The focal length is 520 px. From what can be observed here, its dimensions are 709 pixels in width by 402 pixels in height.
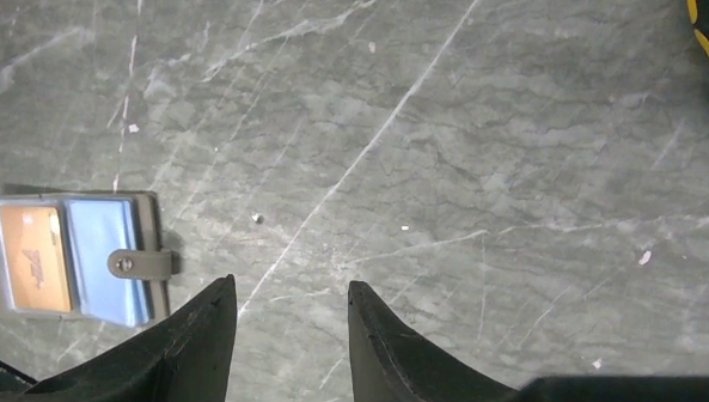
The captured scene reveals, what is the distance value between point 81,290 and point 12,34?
20.0 centimetres

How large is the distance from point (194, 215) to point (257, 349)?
0.350 ft

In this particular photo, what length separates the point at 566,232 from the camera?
298mm

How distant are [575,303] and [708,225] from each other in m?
0.08

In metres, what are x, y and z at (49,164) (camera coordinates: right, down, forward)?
(-0.238, -0.029, 0.385)

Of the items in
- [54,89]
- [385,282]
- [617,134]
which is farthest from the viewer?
[54,89]

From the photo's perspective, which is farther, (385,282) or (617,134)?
(385,282)

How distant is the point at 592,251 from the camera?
297mm

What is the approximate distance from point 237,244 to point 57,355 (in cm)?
21.8

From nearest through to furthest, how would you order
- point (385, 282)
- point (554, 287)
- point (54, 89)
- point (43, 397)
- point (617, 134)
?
point (43, 397) < point (617, 134) < point (554, 287) < point (385, 282) < point (54, 89)

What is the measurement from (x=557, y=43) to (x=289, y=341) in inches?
9.71

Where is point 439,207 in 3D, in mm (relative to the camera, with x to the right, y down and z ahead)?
(49, 4, 313)

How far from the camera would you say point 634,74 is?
274mm

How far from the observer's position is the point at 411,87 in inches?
11.95

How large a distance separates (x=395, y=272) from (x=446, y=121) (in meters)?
0.10

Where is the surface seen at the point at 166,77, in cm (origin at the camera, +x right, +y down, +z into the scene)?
(-12.7, -8.3, 34.3)

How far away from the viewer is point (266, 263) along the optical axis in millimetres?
351

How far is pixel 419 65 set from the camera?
0.30 m

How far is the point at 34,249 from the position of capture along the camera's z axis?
0.38 metres

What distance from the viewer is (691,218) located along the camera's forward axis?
281 millimetres

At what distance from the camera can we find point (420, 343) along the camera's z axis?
96mm

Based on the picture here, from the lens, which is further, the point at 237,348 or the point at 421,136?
the point at 237,348

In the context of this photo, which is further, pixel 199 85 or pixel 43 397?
pixel 199 85
